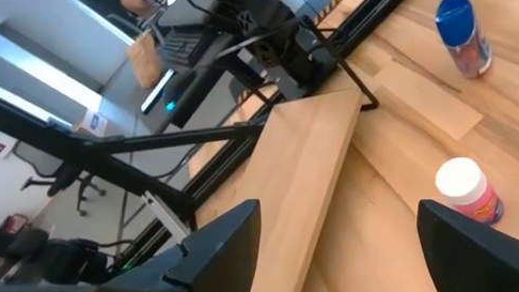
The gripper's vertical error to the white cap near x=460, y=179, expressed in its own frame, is 6.8 cm down.
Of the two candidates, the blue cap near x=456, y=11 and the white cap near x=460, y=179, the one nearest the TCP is the white cap.
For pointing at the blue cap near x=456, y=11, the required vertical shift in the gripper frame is up.
